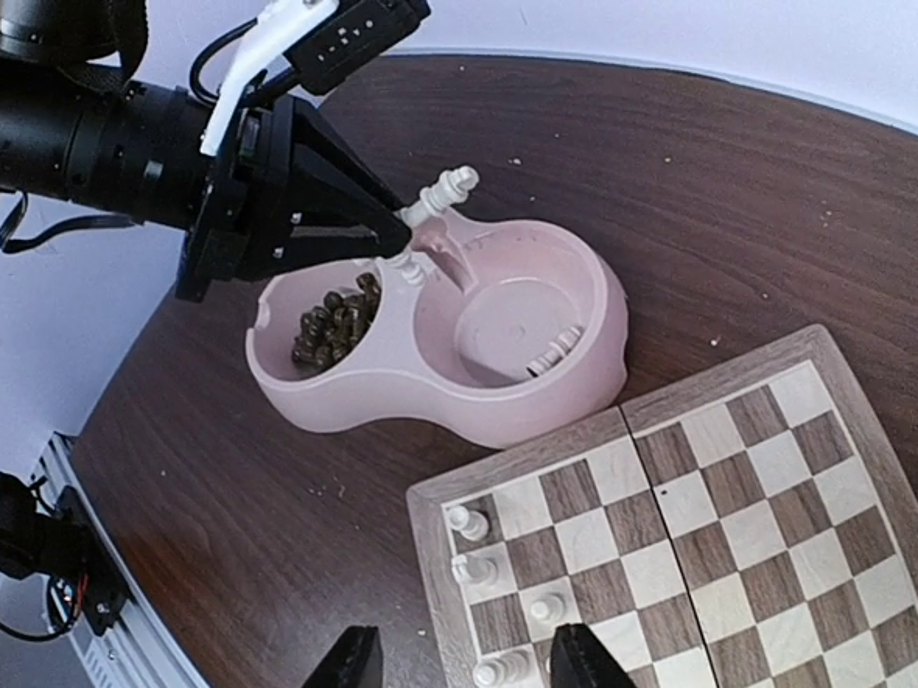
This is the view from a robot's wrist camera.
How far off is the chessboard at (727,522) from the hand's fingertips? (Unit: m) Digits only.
0.214

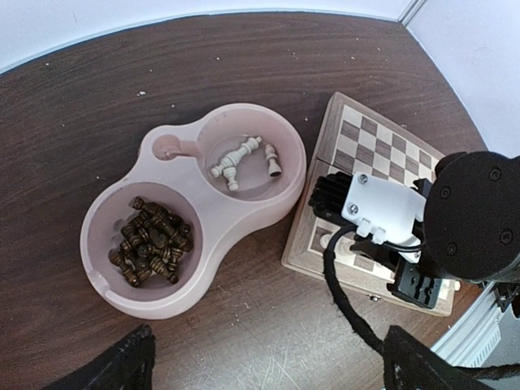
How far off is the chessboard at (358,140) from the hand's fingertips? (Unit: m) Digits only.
0.355

